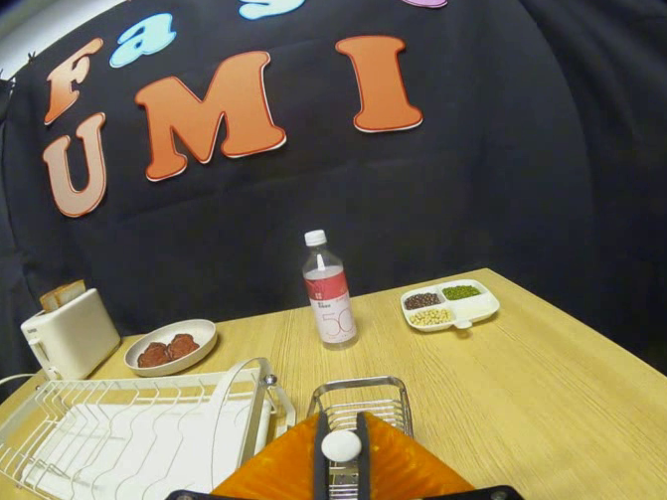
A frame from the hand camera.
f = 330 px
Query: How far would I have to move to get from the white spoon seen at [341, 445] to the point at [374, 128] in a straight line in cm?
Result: 68.5 centimeters
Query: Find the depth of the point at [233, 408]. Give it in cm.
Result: 33.5 centimeters
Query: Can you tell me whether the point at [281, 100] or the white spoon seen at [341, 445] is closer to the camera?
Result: the white spoon seen at [341, 445]
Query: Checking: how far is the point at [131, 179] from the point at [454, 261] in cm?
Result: 81.3 centimeters
